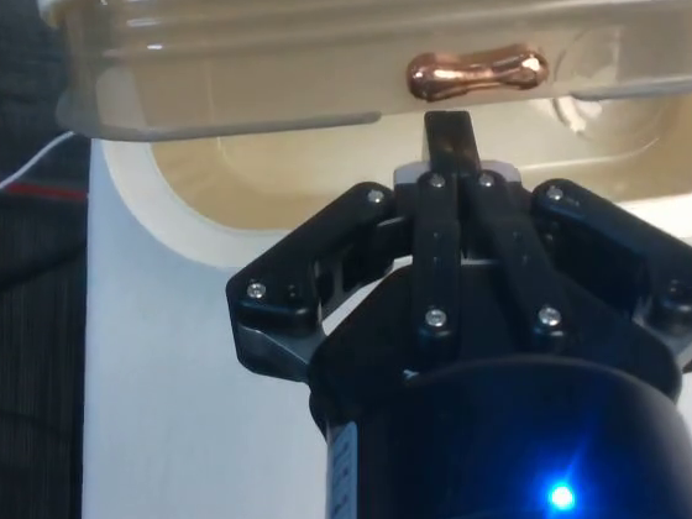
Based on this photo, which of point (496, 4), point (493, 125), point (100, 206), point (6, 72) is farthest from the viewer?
point (6, 72)

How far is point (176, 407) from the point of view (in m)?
0.56

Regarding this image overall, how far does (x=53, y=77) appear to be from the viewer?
4.379ft

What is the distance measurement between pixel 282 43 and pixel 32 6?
124.3cm

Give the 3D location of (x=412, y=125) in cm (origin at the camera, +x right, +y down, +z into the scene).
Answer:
(4.3, -8.8, 49.5)

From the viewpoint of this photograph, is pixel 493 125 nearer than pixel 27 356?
Yes

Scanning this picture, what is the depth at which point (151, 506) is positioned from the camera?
578mm

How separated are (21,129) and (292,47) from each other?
4.139ft

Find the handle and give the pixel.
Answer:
[477, 73]

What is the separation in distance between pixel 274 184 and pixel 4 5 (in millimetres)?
1052

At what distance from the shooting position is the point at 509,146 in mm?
475

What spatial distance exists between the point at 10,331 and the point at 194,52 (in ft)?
4.40

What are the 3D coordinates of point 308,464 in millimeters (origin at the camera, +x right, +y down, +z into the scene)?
(-28, 151, 557)

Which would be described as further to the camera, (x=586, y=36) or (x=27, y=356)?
(x=27, y=356)

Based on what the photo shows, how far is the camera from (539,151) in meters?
0.47

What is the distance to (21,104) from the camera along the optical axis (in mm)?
1351

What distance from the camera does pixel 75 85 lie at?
0.885 ft

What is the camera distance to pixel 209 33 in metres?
0.25
